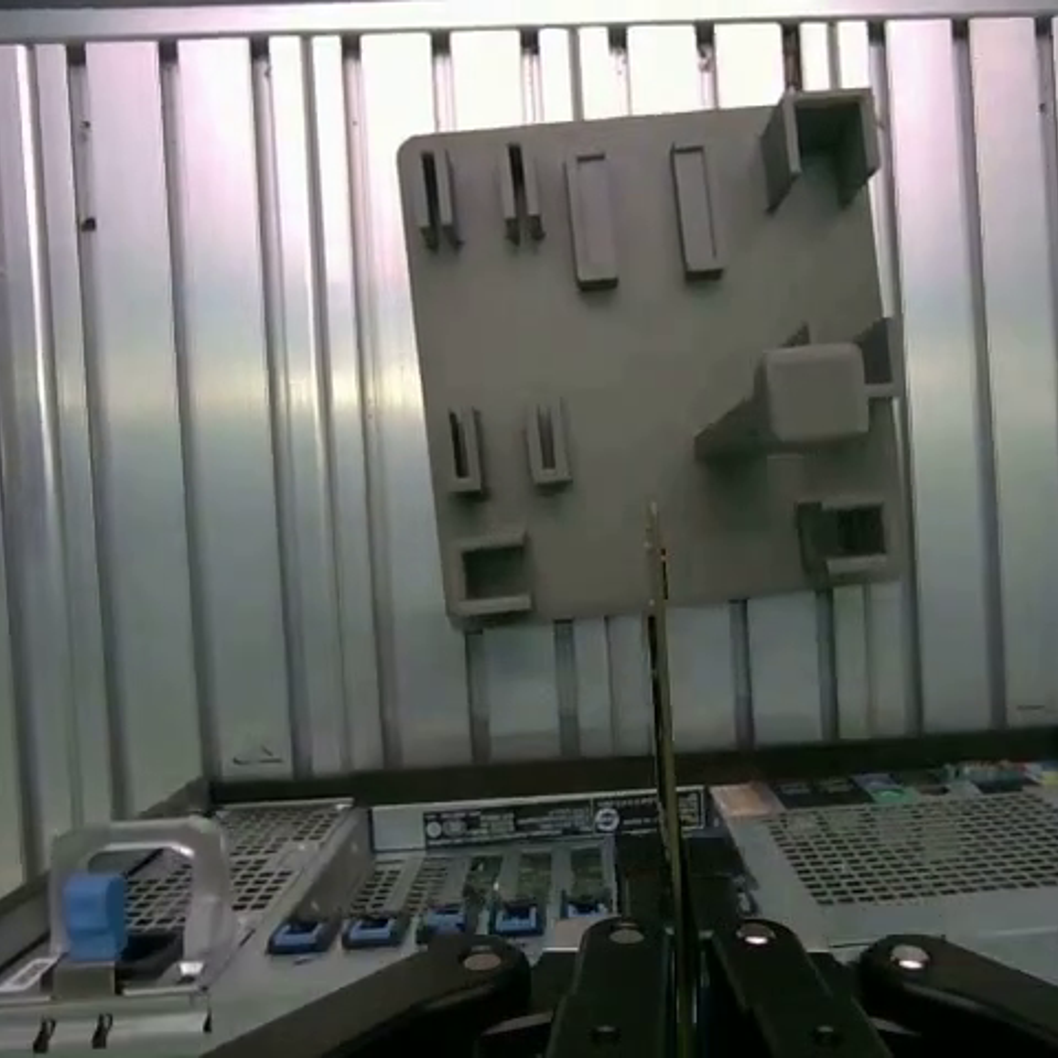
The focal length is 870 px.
width of the grey holder plate at [649, 298] in scene ... 19.9 cm.
depth at the grey holder plate at [649, 298] ... 38.4 cm.
